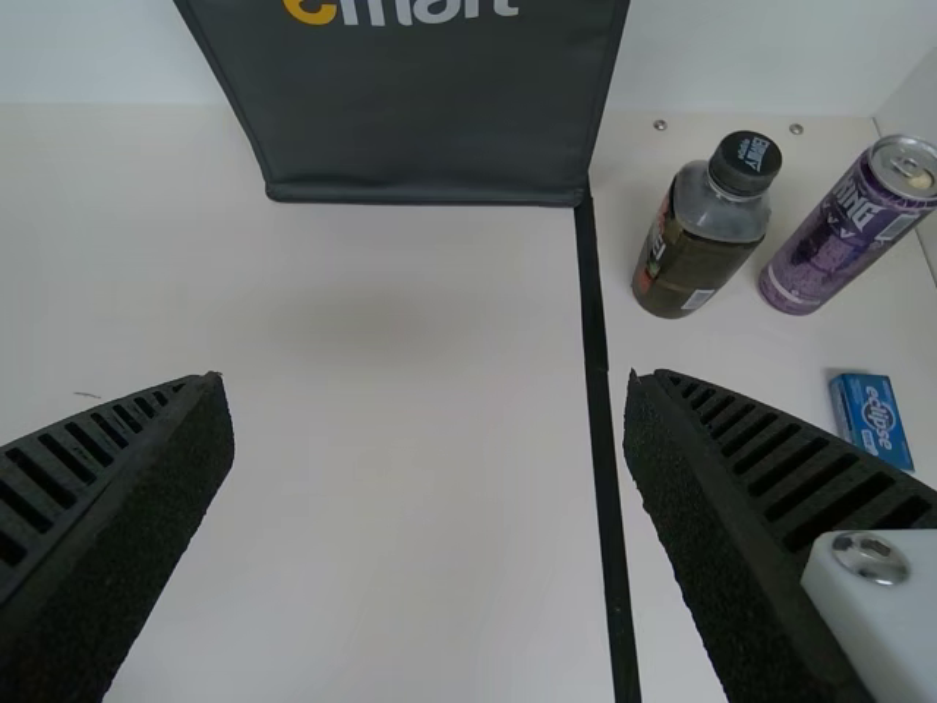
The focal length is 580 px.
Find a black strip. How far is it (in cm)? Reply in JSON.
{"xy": [622, 648], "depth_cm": 38.8}
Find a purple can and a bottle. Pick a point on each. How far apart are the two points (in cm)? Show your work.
Purple can: at (886, 191), depth ≈ 36.6 cm
Bottle: at (710, 223), depth ≈ 38.4 cm
Offset across the image ≈ 10.8 cm
Depth offset = 38.4 - 36.6 = 1.8 cm
Distance = √(offset across the image² + depth offset²) = √(10.8² + 1.8²) = 10.9 cm
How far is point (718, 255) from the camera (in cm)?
39.8
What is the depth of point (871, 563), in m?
0.06
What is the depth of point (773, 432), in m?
0.09
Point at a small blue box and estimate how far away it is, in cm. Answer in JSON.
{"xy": [864, 396], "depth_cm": 44.5}
